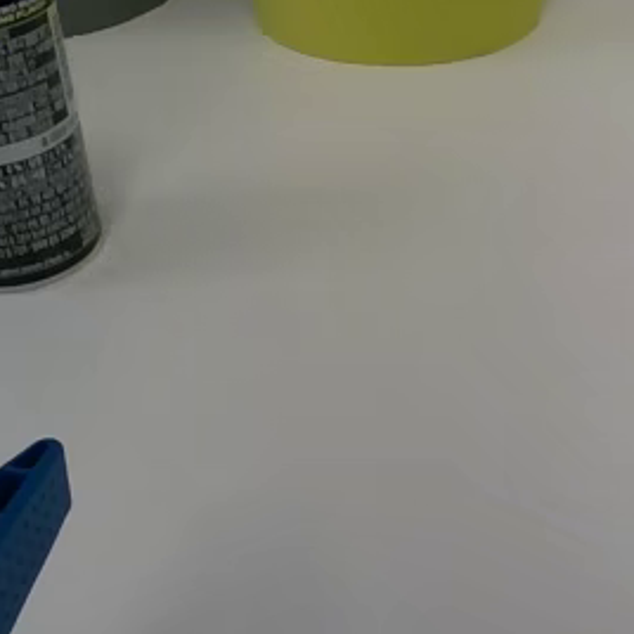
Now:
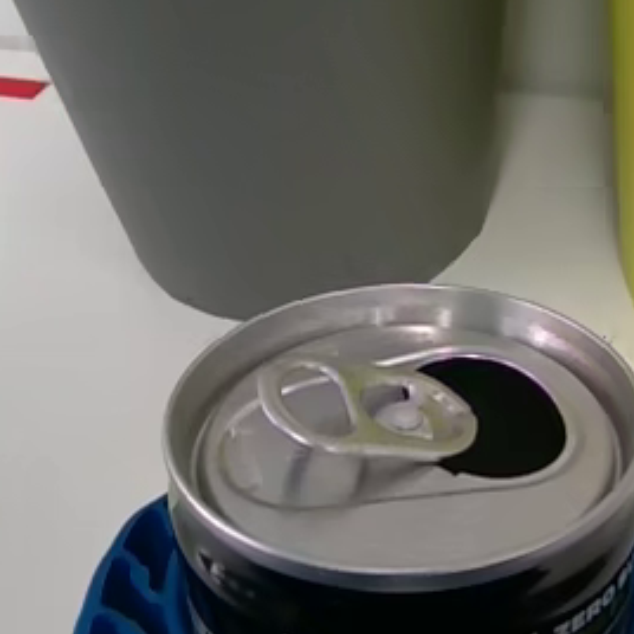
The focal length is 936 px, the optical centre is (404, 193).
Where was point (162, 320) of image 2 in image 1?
out of view
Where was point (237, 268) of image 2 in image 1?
out of view
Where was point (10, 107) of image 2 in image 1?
out of view
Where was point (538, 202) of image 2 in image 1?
out of view
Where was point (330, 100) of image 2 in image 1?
out of view
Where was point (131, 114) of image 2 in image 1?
out of view
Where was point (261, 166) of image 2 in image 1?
out of view
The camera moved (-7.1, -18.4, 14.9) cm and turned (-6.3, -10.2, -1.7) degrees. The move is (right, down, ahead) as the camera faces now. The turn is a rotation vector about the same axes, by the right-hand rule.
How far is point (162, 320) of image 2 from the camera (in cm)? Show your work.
Match in image 1: out of view, so can't triangulate
Depth by eye: about 35.6 cm
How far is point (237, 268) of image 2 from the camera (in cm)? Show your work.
Match in image 1: out of view, so can't triangulate
Depth by eye: about 33.0 cm
